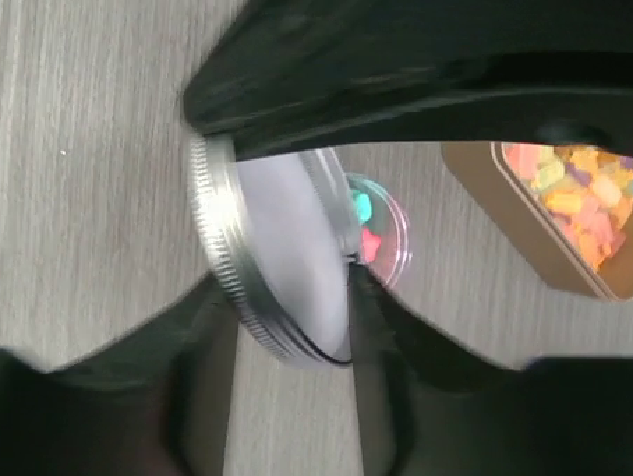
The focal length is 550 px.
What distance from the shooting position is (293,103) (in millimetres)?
96

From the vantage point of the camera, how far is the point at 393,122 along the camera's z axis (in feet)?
0.294

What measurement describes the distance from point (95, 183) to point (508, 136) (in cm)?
27.0

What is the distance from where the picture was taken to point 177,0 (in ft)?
1.023

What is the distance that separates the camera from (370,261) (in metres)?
0.349

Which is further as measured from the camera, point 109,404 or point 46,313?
point 46,313

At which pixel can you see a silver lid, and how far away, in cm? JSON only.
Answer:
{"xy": [272, 243], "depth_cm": 14.0}

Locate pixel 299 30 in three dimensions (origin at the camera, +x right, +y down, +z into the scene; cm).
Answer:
(-0.3, -3.5, 9.0)

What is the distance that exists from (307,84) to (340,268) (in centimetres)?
9.3

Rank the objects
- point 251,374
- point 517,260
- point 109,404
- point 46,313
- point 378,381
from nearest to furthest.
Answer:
point 109,404
point 378,381
point 46,313
point 251,374
point 517,260

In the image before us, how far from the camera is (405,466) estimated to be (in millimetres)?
71

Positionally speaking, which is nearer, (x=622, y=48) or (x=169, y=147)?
(x=622, y=48)

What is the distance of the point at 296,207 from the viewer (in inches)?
6.20

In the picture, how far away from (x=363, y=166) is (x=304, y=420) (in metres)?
0.178

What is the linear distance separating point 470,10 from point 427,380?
4.6cm

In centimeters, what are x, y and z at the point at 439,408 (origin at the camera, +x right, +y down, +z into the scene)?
(1.2, 1.6, 5.4)

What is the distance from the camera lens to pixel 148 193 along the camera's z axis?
31.8cm

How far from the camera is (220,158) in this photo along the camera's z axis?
115mm
